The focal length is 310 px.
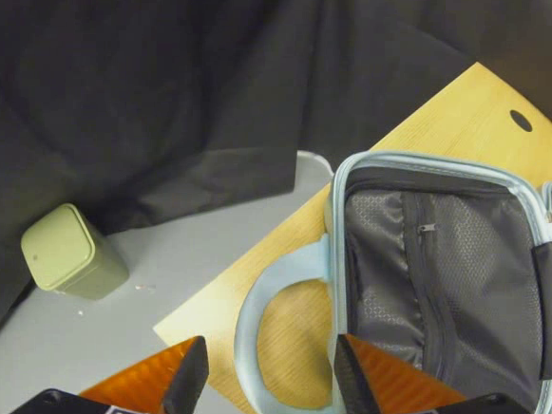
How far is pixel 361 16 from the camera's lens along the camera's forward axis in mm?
581

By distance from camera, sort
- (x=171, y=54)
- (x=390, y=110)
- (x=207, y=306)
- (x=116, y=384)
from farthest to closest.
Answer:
(x=390, y=110) > (x=171, y=54) > (x=207, y=306) > (x=116, y=384)

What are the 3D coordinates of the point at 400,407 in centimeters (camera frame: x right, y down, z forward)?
(3.9, 7.1, 6.9)

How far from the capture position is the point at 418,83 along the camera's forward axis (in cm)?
63.1

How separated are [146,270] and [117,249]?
13.5 centimetres

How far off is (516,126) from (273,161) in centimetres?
68.5

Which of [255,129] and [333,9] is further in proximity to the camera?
[255,129]

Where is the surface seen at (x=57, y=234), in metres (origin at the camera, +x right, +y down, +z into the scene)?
(-0.539, 0.068, 0.607)

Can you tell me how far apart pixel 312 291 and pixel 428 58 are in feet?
2.187

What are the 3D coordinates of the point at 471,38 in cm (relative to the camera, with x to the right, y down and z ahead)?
(41.0, -41.3, 44.7)

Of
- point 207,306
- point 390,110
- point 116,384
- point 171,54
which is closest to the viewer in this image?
point 116,384

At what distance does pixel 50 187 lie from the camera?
558 mm

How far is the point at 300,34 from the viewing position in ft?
1.943

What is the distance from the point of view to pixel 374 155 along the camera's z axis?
0.220 metres

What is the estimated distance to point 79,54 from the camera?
0.378m

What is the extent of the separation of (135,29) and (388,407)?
2.042 ft

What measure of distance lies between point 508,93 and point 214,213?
3.070ft

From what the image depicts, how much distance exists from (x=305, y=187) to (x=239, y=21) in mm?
681

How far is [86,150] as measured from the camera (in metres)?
0.564

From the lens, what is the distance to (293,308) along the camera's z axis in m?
0.221

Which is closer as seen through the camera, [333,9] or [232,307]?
[232,307]

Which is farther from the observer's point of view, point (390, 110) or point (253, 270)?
point (390, 110)

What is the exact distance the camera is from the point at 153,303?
856 millimetres
